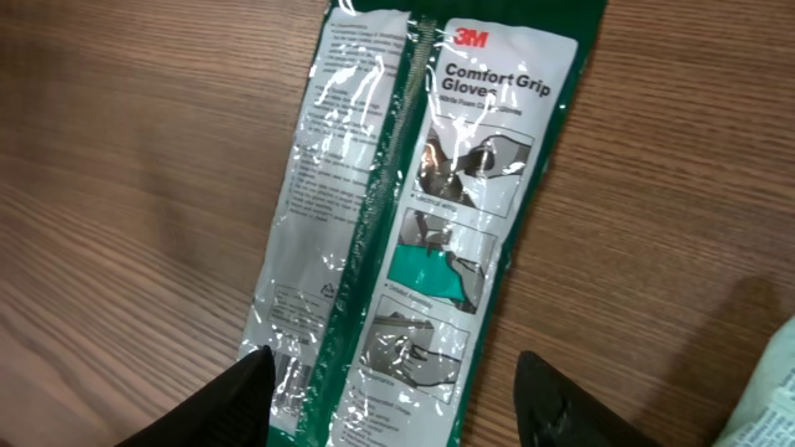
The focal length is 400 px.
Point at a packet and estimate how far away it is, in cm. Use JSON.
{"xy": [445, 76], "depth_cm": 19.2}
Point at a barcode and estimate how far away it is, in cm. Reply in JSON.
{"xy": [293, 373], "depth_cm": 22.5}
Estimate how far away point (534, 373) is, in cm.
8.1
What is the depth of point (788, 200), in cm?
15.9
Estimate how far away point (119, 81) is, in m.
0.289
